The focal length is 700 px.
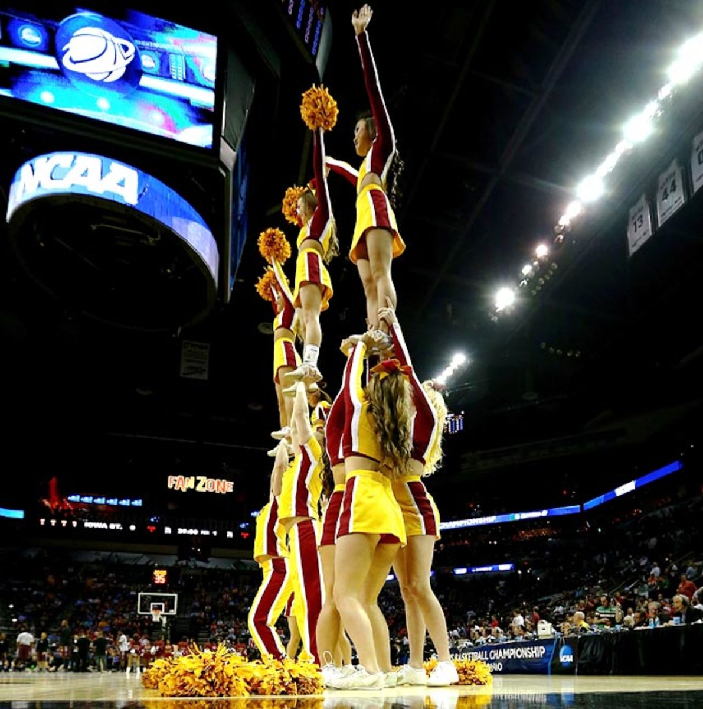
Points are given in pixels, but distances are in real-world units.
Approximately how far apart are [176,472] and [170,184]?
24526 mm

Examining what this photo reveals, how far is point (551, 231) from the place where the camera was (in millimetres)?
11117

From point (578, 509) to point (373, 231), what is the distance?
25.1 m

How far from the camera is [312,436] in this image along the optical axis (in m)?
4.62

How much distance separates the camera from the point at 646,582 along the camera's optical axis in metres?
17.3

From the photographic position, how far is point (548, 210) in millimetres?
10570

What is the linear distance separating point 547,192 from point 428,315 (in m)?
4.11

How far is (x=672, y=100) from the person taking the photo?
8.54m

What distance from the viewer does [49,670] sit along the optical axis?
1752 cm

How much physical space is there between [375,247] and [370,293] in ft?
1.00

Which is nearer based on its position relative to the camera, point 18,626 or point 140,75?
point 140,75

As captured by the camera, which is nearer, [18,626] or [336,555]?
[336,555]

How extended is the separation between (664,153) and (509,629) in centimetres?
1371

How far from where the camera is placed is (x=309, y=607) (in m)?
4.02

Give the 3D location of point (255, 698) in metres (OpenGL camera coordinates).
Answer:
(-0.35, -1.25, -2.54)

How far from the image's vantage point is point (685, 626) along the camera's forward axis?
22.7 feet

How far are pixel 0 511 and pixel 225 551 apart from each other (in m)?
10.1

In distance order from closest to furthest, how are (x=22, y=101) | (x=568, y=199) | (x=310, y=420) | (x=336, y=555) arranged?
(x=336, y=555), (x=310, y=420), (x=22, y=101), (x=568, y=199)

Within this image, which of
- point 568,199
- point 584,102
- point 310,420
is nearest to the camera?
point 310,420

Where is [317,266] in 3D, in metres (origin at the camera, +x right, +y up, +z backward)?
(-0.26, 0.67, -5.30)

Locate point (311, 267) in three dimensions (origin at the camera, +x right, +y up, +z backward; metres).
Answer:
(-0.30, 0.66, -5.28)

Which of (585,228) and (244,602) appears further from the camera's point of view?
(244,602)

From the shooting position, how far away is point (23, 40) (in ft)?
20.6
